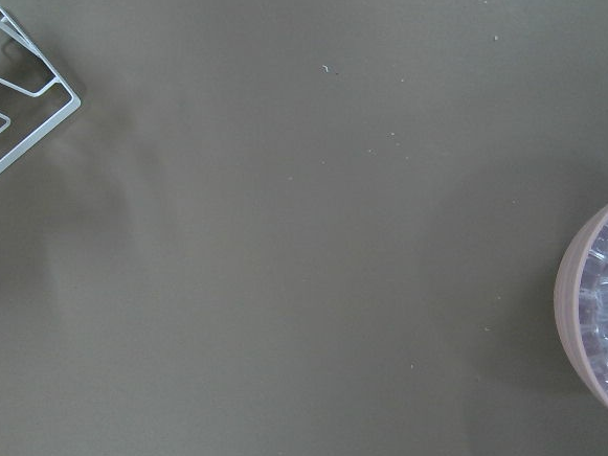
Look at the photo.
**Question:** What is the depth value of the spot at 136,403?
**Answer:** 16.5 in

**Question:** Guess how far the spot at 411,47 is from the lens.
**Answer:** 17.2 in

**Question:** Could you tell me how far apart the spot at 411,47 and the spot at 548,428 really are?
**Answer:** 13.8 in

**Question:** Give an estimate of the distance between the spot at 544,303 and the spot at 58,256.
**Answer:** 16.8 in

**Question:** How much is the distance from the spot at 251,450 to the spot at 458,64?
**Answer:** 15.1 in

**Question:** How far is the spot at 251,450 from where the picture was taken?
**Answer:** 16.3 in

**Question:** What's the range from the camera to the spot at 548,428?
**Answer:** 16.3 in

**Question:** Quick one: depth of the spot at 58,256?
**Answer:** 16.9 in

